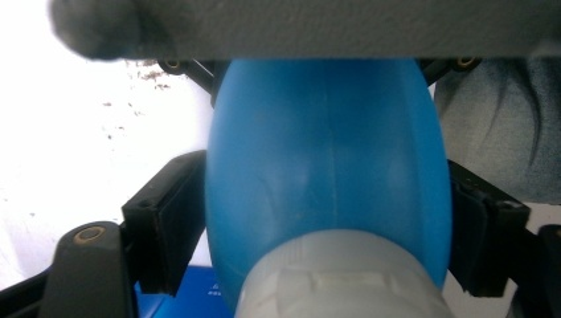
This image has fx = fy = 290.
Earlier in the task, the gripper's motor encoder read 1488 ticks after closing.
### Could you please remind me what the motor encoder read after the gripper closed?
1488 ticks

### how far behind the white cap at (344, 284), depth-wise, is the surface at (449, 145)?
295 millimetres

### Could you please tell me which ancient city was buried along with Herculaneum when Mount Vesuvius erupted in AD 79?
Pompeii

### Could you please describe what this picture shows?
A close-up view shows a blue bottle-like object with a white cap between black gripper parts, with a bright white surface on the left and greyish fabric on the right.

### Looking at this photo, what's the depth of the surface at (181, 228)?
83 millimetres

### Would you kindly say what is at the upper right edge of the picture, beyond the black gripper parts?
It is a piece of greyish fabric with some folds in it.

### Find the depth of the surface at (23, 235).
334 millimetres

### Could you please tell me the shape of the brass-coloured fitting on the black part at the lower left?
Round, like a ring

### Work out which of the surface at (442, 82) and the surface at (87, 244) is closer to the camera.
The surface at (87, 244)

